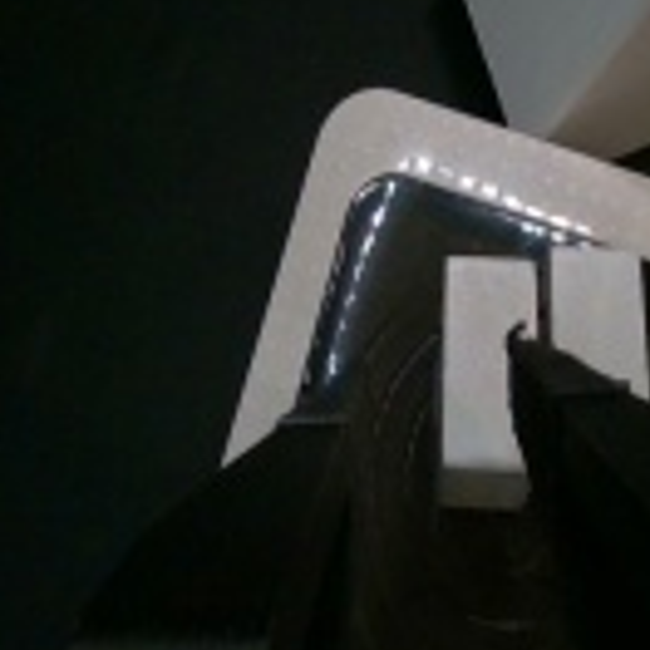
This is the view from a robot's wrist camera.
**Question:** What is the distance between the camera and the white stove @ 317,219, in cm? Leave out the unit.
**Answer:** 21.2

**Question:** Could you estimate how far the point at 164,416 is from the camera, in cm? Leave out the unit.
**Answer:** 22.1

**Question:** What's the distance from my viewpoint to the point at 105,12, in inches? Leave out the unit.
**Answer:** 10.0

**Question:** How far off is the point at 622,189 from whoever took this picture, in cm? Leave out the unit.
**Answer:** 20.6

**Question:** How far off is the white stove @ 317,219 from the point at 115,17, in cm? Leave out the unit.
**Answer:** 9.2

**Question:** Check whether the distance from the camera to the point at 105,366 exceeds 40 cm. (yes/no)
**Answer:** No.

